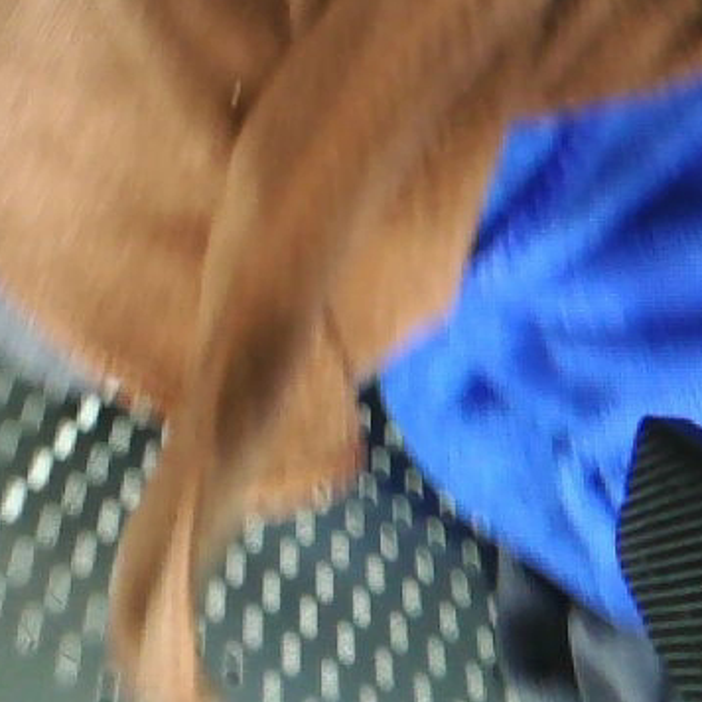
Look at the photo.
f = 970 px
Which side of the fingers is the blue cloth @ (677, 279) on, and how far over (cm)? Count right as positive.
8

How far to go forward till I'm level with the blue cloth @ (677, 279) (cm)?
5

